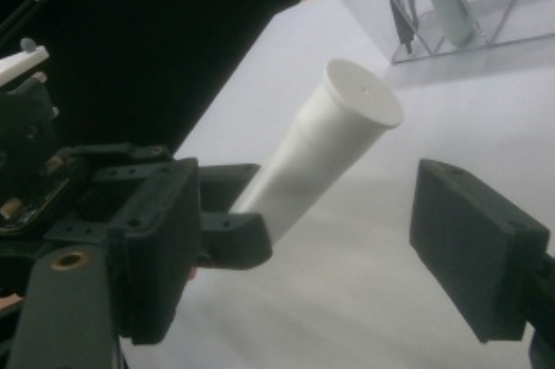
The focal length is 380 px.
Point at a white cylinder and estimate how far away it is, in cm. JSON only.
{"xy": [350, 109], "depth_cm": 10.0}
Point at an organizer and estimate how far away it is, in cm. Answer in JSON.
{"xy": [438, 0], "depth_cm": 23.2}
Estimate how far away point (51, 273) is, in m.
0.061
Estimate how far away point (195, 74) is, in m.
1.279
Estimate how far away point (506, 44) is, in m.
0.234
